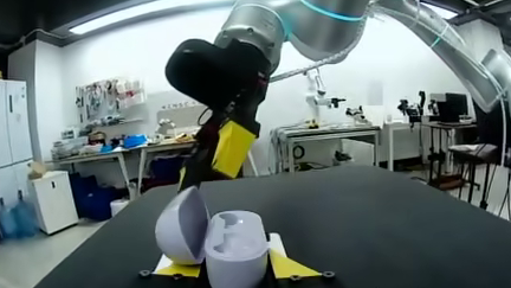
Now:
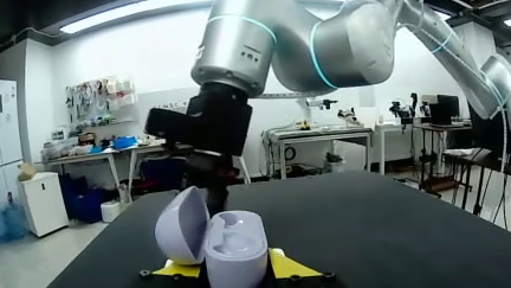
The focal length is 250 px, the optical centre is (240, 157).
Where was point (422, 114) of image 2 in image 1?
[431, 112]
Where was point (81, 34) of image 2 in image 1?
[90, 35]
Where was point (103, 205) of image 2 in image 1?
[113, 203]
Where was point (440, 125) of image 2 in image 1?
[448, 122]
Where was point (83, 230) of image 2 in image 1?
[91, 228]
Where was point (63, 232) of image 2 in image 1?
[72, 230]
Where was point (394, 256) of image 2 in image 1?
[389, 242]
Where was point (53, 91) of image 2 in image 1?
[63, 91]
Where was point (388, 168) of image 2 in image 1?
[397, 167]
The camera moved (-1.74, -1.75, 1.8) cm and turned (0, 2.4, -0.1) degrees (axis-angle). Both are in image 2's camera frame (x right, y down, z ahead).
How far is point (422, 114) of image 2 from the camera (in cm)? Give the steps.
Match in image 1: (431, 112)
Lens distortion: too large to triangulate
Depth ≈ 284.8 cm
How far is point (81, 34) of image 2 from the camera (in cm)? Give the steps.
Match in image 1: (90, 35)
Lens distortion: too large to triangulate
Depth ≈ 286.2 cm
